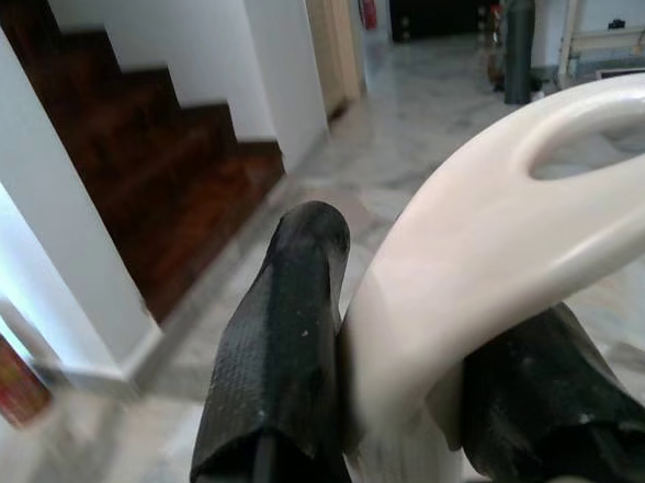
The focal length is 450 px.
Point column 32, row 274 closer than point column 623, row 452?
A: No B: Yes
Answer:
A
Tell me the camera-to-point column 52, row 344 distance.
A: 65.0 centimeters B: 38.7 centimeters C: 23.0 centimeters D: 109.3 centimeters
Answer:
D
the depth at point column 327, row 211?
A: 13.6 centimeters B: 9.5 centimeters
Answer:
B
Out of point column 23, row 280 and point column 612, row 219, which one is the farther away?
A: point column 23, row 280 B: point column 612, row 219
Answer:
A
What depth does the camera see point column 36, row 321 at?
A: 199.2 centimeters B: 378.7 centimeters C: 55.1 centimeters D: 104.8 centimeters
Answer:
D
